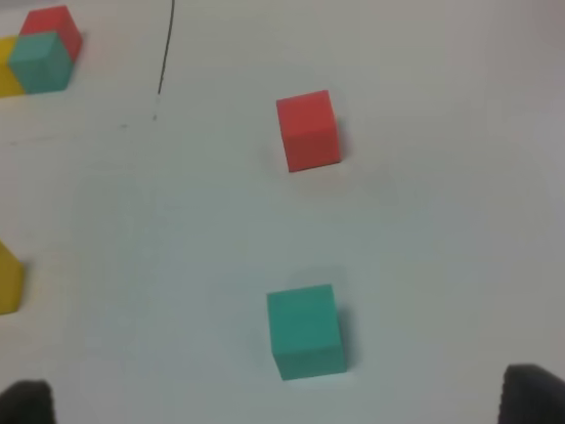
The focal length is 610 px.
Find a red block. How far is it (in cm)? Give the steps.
Position in the image: (306, 118)
Endpoints: (302, 96), (316, 166)
Apparent size = sqrt((316 - 302)**2 + (166 - 96)**2) = 71 px
True size ~ 5.4 cm
Distance from the camera = focal length * true size / apparent size = 610 * 5.4 / 71 = 46.4 cm
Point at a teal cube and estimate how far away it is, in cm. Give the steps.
Position in the image: (304, 325)
Endpoints: (298, 288), (312, 375)
Apparent size = sqrt((312 - 298)**2 + (375 - 288)**2) = 88 px
True size ~ 5.1 cm
Distance from the camera = focal length * true size / apparent size = 610 * 5.1 / 88 = 35.4 cm
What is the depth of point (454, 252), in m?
0.403
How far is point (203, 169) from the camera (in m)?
0.494
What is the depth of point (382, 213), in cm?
43.4
